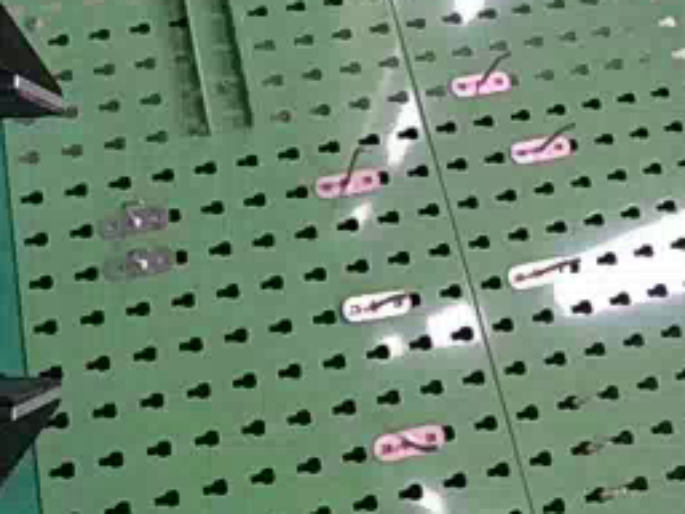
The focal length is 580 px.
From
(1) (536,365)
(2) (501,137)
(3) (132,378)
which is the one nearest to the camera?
(3) (132,378)

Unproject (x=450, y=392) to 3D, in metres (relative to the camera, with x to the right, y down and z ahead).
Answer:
(0.124, 0.156, 0.679)

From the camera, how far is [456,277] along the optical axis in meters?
0.710

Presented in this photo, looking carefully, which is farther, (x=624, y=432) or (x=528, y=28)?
(x=528, y=28)

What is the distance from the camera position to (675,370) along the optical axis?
2.366 ft

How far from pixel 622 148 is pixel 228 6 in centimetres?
55.3

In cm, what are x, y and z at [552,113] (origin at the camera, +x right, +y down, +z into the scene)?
(28.5, -19.5, 79.9)

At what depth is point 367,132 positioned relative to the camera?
73.5cm

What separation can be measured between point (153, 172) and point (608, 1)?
67.6cm

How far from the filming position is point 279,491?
62.9 cm

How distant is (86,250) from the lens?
656mm

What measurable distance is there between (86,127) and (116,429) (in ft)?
1.188

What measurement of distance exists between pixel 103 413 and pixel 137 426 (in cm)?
4.7

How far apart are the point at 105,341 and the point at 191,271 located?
12.3 cm

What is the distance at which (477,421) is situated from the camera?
26.46 inches

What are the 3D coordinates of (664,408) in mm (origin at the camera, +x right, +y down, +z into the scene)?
(382, 179, 711)

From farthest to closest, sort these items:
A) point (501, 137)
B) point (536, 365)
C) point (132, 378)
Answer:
point (501, 137), point (536, 365), point (132, 378)

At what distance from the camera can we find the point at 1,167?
2.128 feet

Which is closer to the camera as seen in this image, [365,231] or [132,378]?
[132,378]

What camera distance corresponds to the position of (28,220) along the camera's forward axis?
653mm

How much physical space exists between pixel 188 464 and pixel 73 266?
26.0cm

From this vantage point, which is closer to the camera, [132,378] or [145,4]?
[132,378]

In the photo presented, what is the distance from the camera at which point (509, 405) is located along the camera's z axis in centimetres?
68.5
